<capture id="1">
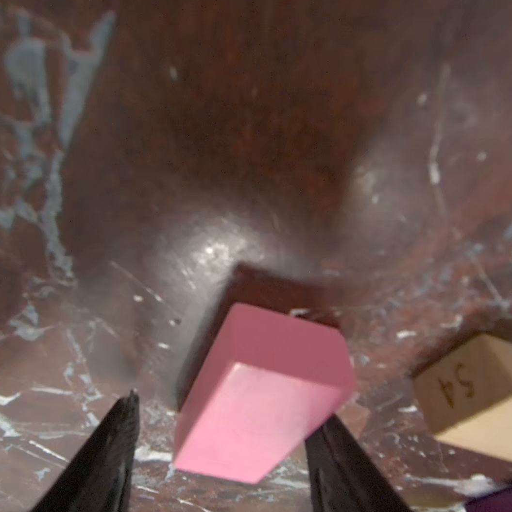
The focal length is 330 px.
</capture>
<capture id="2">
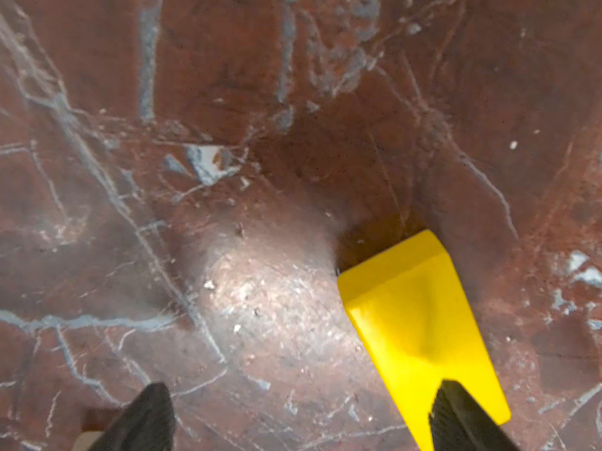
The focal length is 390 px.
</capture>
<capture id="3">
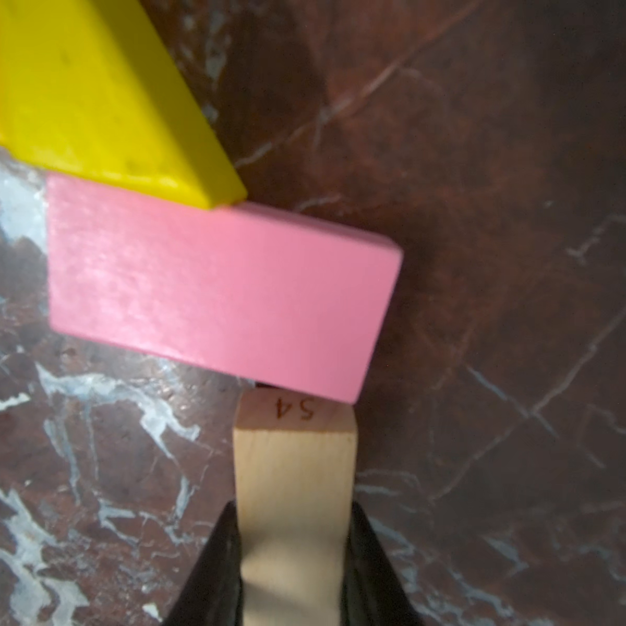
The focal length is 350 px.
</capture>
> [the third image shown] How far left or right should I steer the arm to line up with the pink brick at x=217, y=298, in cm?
1.4cm to the left
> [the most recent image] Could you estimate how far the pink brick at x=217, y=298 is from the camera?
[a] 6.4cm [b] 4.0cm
a
